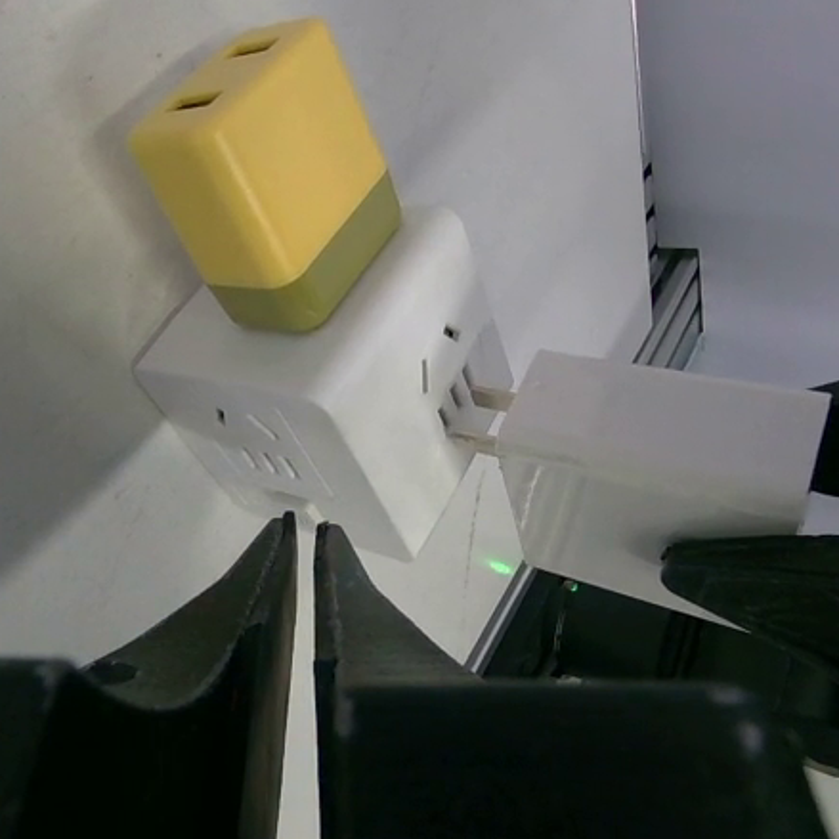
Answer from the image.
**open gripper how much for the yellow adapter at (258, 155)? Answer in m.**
0.043 m

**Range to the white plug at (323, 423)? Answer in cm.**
14.3 cm

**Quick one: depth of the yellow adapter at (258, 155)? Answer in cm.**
12.7 cm

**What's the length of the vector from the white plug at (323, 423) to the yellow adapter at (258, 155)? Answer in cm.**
4.9 cm

